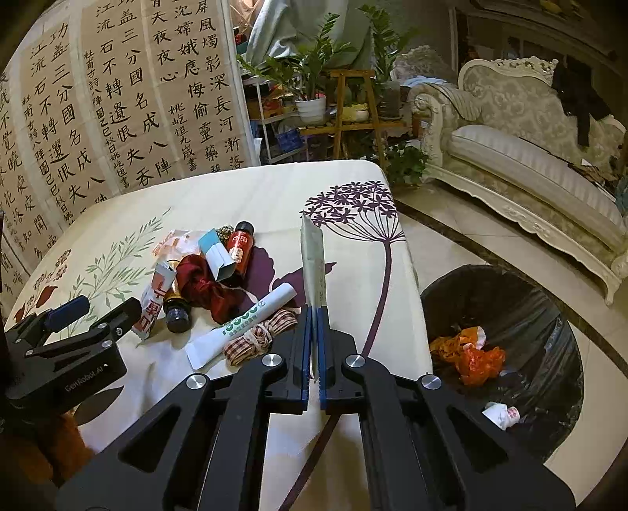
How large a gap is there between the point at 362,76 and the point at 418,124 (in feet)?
5.253

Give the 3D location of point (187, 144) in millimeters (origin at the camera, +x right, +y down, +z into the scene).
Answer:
(-521, -450, 822)

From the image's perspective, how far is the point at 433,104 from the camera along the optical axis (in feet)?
3.628

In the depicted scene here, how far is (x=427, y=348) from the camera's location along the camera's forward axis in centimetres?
14.1

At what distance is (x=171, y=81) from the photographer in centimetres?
62.9

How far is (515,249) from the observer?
99.2cm

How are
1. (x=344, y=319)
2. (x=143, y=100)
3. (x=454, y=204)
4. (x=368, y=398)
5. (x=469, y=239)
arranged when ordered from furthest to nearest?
1. (x=454, y=204)
2. (x=469, y=239)
3. (x=143, y=100)
4. (x=344, y=319)
5. (x=368, y=398)

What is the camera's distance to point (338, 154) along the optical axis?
112.0 cm

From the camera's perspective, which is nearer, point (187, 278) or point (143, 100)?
point (187, 278)

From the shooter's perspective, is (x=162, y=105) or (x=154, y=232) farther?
(x=162, y=105)

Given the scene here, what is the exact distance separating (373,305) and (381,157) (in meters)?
1.199

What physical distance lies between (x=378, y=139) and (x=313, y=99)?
1.256ft

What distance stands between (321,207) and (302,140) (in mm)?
1273

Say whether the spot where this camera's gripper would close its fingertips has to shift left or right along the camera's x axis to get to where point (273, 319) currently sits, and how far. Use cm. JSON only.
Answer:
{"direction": "left", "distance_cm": 2.9}

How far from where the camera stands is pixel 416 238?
114.4 cm

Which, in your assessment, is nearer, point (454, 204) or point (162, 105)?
point (162, 105)

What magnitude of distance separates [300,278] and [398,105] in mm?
1248

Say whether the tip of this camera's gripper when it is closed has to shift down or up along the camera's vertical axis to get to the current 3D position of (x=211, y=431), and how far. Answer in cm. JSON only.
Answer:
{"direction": "down", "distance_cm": 1.9}

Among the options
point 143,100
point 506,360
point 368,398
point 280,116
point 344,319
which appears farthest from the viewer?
point 280,116

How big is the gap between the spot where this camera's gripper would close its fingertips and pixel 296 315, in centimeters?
4.9

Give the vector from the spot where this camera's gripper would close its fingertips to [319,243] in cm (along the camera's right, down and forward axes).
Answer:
(0.2, -4.2, 1.0)

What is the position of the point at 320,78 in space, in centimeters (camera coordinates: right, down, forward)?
(3.1, -91.9, 103.3)

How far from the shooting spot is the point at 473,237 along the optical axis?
1099 mm

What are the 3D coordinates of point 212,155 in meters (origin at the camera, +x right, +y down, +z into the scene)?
(-0.441, -0.426, 0.923)

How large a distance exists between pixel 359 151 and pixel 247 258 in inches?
48.74

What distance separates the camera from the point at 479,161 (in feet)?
3.448

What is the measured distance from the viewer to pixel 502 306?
27.4 centimetres
